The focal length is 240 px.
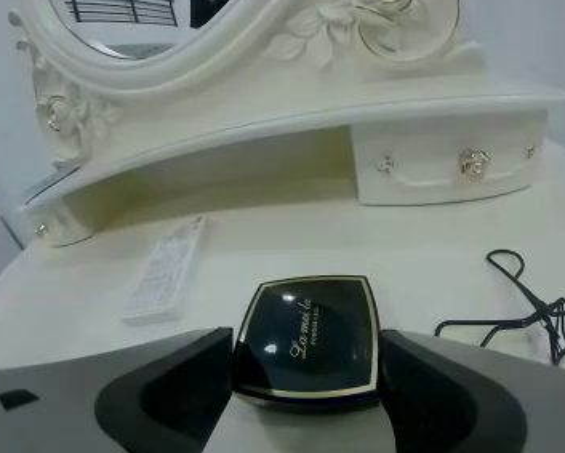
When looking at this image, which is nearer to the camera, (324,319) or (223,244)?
(324,319)

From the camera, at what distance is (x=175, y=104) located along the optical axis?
0.289 meters

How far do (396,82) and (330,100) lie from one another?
76mm

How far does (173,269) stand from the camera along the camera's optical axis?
0.617ft

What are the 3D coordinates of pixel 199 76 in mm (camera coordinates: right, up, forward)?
(-103, 177, 255)

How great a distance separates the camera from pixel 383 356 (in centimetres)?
8.4

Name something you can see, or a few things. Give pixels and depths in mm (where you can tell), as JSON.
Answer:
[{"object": "black wire eyelash curler", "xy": [532, 317]}, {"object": "glossy black square compact", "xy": [303, 338], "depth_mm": 99}]

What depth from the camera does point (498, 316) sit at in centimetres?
9.4

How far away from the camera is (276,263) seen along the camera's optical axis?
182 millimetres

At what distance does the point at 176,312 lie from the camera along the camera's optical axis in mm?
158

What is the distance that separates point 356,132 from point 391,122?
28mm

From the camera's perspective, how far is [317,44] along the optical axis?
0.716 ft

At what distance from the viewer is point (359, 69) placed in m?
0.224

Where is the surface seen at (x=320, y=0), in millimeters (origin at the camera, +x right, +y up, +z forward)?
(33, 232, 189)

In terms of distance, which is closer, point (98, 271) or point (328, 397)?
point (328, 397)

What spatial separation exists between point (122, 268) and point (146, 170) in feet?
0.611

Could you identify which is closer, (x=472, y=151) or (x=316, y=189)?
(x=472, y=151)

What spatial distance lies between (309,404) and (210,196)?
0.902 ft
